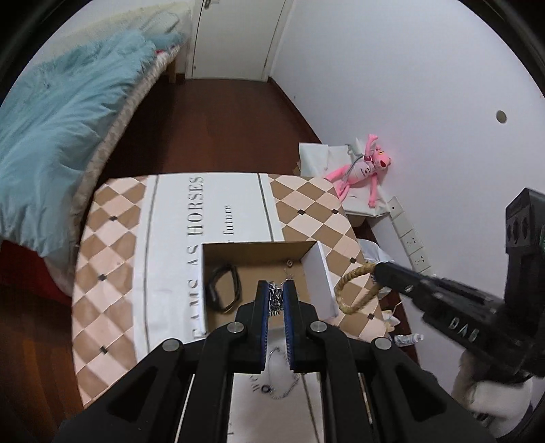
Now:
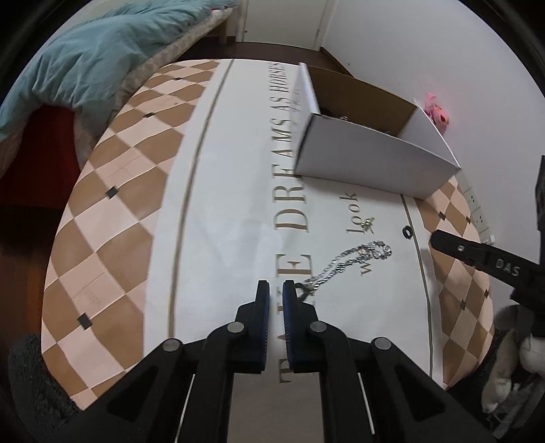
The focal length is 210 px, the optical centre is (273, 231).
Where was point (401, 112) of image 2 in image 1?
[300, 248]
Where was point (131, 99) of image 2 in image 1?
[83, 246]
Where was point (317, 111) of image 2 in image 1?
[204, 330]
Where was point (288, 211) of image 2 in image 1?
hidden
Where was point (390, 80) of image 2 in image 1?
[334, 117]
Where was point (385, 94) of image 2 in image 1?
[280, 243]
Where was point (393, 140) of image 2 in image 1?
hidden
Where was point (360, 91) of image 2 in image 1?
[256, 247]
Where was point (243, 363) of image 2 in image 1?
on the gripper
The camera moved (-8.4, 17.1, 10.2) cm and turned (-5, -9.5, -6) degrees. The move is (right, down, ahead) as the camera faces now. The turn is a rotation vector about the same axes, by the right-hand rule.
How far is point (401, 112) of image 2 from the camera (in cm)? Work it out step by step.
Match in image 1: (300, 248)
Lens distortion: too large to triangulate
Estimated depth ≈ 21.6 cm
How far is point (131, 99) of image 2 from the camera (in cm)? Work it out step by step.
Match in image 1: (83, 246)
Lens distortion: too large to triangulate
Estimated depth ≈ 21.6 cm
